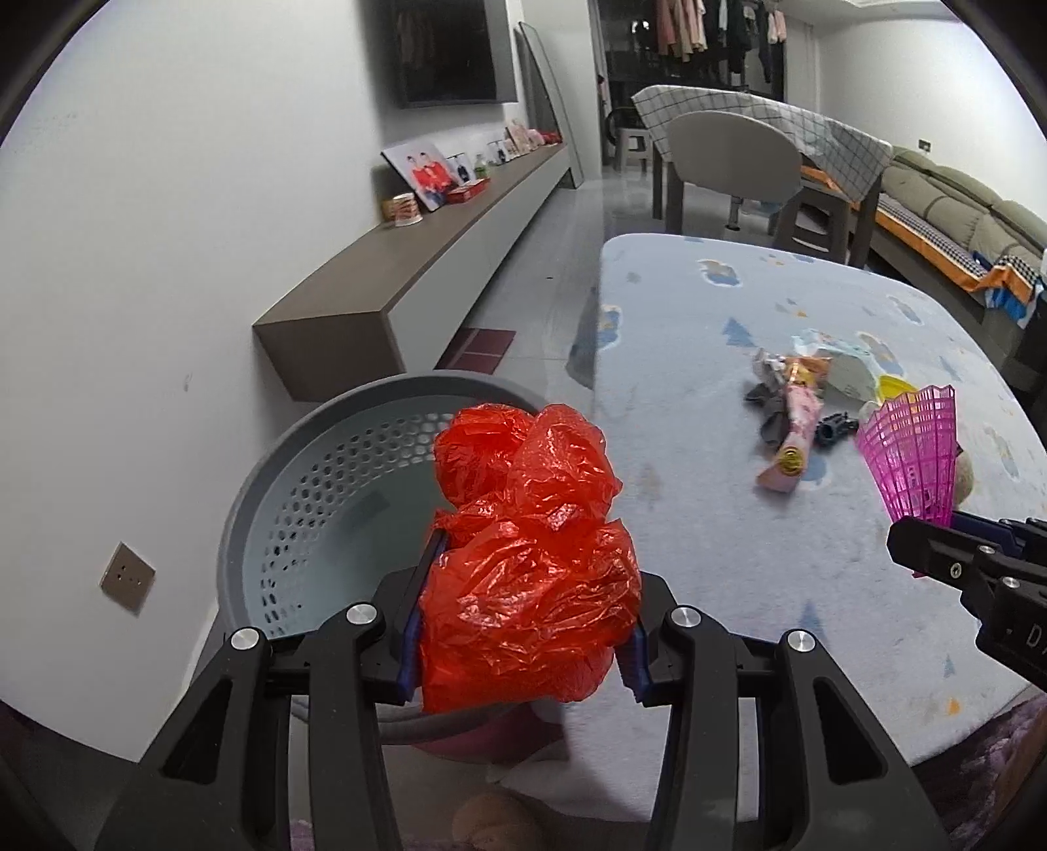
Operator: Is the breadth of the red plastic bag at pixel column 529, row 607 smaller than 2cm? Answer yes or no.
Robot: No.
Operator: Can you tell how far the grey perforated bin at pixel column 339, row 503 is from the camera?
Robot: About 34.0cm.
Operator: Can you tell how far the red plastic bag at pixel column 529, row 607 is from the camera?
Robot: About 7.6cm.
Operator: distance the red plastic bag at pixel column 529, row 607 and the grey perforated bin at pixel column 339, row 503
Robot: About 31.6cm.
